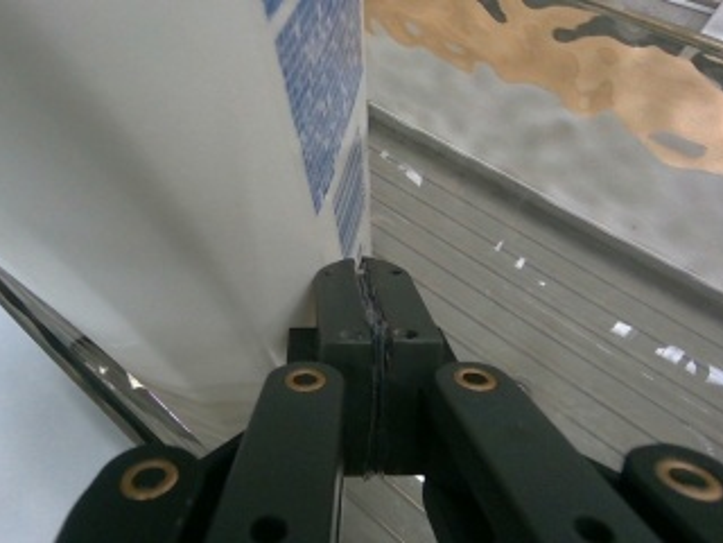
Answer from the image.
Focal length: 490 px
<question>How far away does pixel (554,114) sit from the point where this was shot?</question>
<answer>approximately 16.9 centimetres</answer>
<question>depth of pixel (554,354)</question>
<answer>approximately 16.7 centimetres</answer>
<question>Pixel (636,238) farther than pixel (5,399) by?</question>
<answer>approximately 2.8 centimetres</answer>
